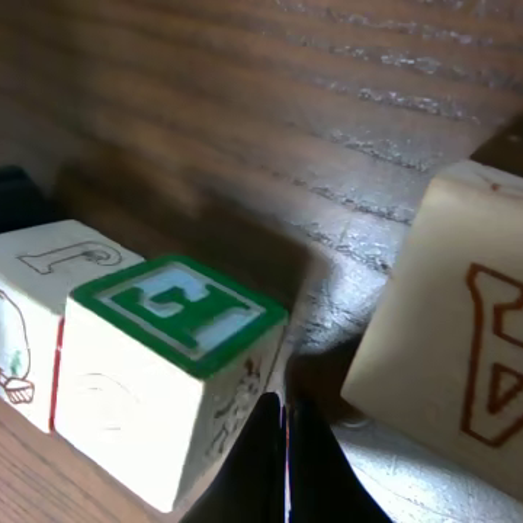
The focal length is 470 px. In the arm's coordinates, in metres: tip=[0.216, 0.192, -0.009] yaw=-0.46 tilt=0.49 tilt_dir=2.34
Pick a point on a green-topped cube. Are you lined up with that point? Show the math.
Green-topped cube: at (167, 369)
Where the gripper would land: (291, 417)
Error right in the picture: about -0.006 m
Error up in the picture: about 0.024 m
Picture right, in the arm's axes = (cos(yaw), sin(yaw)) = (cos(-0.46), sin(-0.46)) = (0.896, -0.444)
Picture up, in the arm's axes = (-sin(yaw), cos(yaw)) = (0.444, 0.896)
Move = error right * picture right + error up * picture up = -0.006 * (0.896, -0.444) + 0.024 * (0.444, 0.896) = (0.005, 0.024) m
New position = tip + move = (0.216, 0.192) + (0.005, 0.024) = (0.221, 0.216) m
Length of the move = sqrt(0.005^2 + 0.024^2) = 0.025 m
Lined up (within 0.02 m)? 0.025 >= 0.02, so no
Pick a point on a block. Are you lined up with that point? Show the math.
Block: at (516, 362)
Where the gripper would land: (291, 417)
Error right in the picture: about 0.039 m
Error up in the picture: about 0.036 m
Picture right, in the arm's axes = (cos(yaw), sin(yaw)) = (cos(-0.46), sin(-0.46)) = (0.896, -0.444)
Picture up, in the arm's axes = (-sin(yaw), cos(yaw)) = (0.444, 0.896)
Move = error right * picture right + error up * picture up = 0.039 * (0.896, -0.444) + 0.036 * (0.444, 0.896) = (0.051, 0.015) m
New position = tip + move = (0.216, 0.192) + (0.051, 0.015) = (0.267, 0.207) m
Length of the move = sqrt(0.051^2 + 0.015^2) = 0.053 m
Lined up (within 0.02 m)? 0.053 >= 0.02, so no
